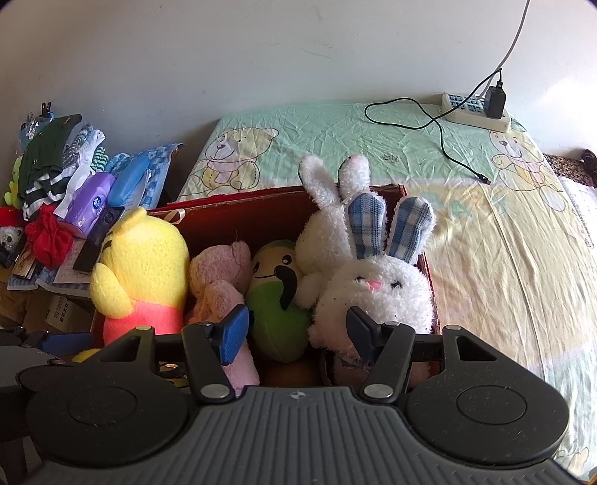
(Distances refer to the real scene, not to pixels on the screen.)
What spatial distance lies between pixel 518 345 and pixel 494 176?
1.015 ft

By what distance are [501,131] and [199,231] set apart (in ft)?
2.116

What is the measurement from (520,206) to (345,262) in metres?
0.374

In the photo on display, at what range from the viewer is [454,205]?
1.259ft

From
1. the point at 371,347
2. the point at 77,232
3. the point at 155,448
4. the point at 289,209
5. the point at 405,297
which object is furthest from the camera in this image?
the point at 77,232

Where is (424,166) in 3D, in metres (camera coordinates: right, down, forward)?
(0.220, -0.131, 0.441)

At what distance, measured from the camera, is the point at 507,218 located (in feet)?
1.166

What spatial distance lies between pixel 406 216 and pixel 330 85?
0.512 m

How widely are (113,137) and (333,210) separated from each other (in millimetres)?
815

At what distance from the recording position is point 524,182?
1.279ft

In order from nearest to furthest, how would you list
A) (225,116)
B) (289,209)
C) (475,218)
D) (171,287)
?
(171,287) < (289,209) < (475,218) < (225,116)

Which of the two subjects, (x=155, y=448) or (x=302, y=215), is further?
(x=302, y=215)

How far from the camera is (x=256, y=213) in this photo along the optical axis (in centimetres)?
27.2

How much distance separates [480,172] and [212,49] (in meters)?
0.615

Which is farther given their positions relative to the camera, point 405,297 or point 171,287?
point 171,287

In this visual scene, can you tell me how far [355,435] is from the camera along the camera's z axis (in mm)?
43

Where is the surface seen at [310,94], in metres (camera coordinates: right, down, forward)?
(0.026, -0.349, 0.593)

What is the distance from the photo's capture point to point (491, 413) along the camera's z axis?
0.041 meters

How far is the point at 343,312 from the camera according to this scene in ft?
0.545

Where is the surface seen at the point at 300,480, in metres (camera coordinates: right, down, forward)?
(0.000, 0.039, 0.033)

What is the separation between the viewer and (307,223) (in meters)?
0.251

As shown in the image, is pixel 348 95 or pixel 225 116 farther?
pixel 225 116

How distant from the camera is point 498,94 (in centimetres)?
40.9
